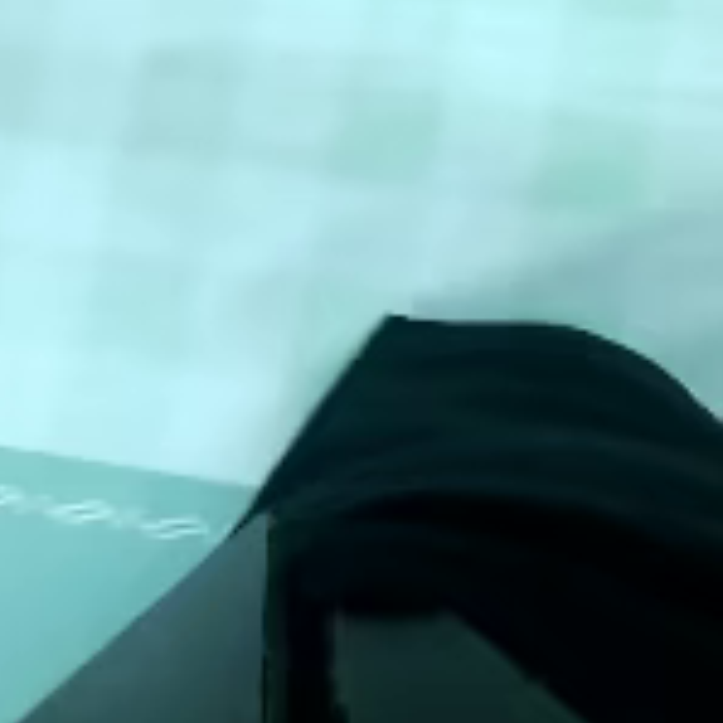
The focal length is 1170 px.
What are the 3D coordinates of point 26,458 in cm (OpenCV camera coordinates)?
(-12.2, 3.5, 42.1)

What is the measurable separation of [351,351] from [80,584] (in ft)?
0.422

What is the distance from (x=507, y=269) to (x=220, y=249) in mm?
107

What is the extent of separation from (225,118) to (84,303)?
0.089 metres

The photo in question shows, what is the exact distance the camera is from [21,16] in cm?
45.9

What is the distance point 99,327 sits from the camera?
0.433m

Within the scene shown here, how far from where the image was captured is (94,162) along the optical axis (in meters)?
0.446

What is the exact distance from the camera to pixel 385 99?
448 millimetres

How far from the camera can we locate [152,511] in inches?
16.42

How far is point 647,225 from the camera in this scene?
439mm

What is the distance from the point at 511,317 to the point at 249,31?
151mm

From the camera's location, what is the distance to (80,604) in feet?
1.344

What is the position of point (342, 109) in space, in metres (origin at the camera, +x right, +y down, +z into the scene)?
(-0.007, -0.097, 0.448)

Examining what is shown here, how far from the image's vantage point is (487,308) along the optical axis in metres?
0.433

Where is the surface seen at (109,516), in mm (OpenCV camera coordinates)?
(-91, 56, 416)

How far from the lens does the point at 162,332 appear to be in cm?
43.2

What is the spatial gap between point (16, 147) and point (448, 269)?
173 millimetres

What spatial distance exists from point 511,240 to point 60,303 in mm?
171
